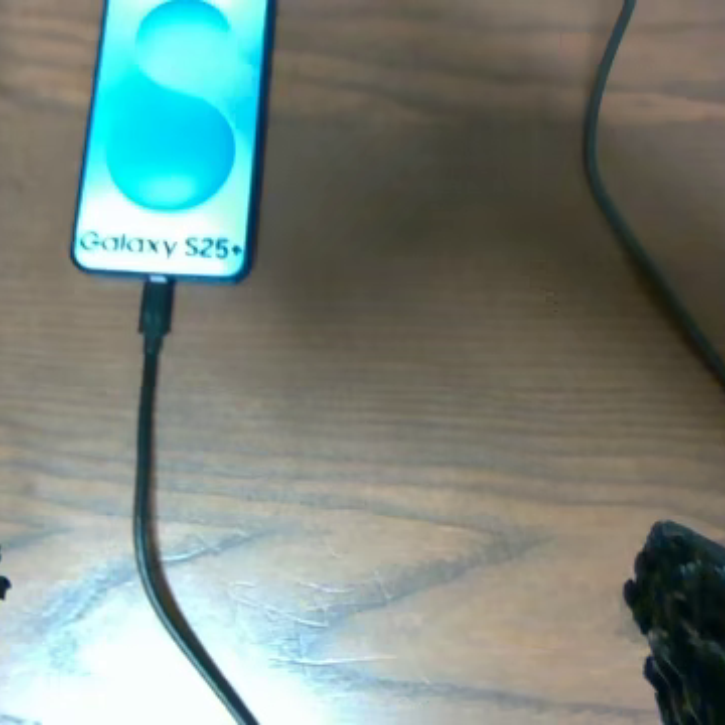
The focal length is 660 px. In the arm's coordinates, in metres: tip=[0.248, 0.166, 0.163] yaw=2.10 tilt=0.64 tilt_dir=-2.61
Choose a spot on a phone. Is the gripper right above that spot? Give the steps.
Phone: pixel (168, 131)
Spot straight below the gripper: (295, 538)
Error right in the picture ≈ -0.055 m
Error up in the picture ≈ 0.168 m
Picture right, in the arm's axes = (cos(yaw), sin(yaw)) = (cos(2.10), sin(2.10)) = (-0.505, 0.863)
Picture up, in the arm's axes = (-sin(yaw), cos(yaw)) = (-0.863, -0.505)
Move = error right × picture right + error up × picture up = -0.055 × (-0.505, 0.863) + 0.168 × (-0.863, -0.505) = (-0.117, -0.132) m
Goal = tip + move = (0.248, 0.166) + (-0.117, -0.132) = (0.131, 0.034) m
Distance to move = √((-0.117)² + (-0.132)²) = 0.176 m
Lined up (within 0.02 m)? 0.176 ≥ 0.02, so no
